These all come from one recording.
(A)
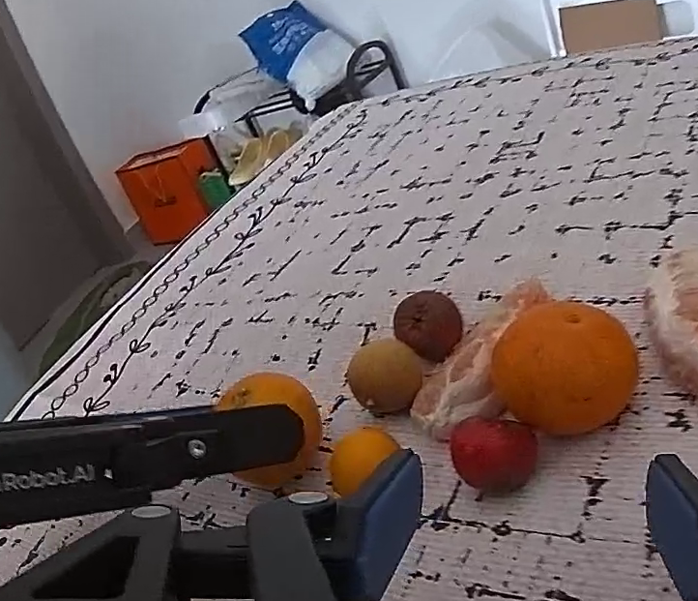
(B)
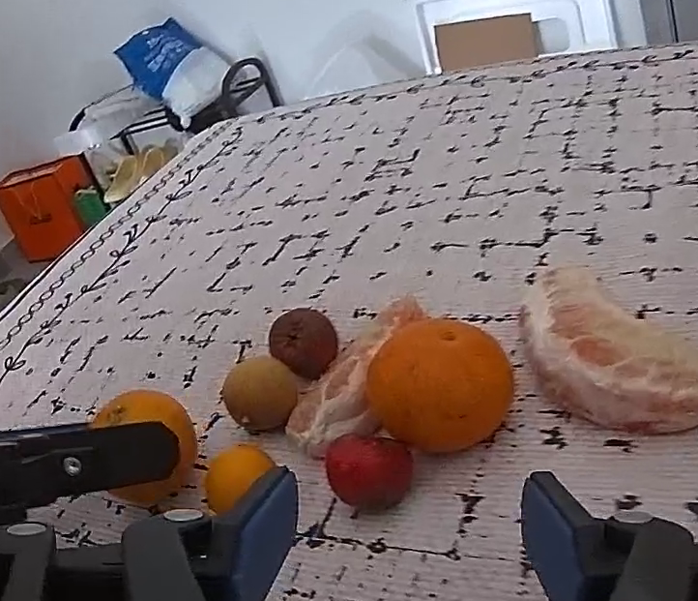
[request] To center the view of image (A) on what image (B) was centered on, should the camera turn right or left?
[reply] Right.
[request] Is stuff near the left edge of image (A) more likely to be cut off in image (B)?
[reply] Yes.
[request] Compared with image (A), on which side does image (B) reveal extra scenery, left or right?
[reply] Right.
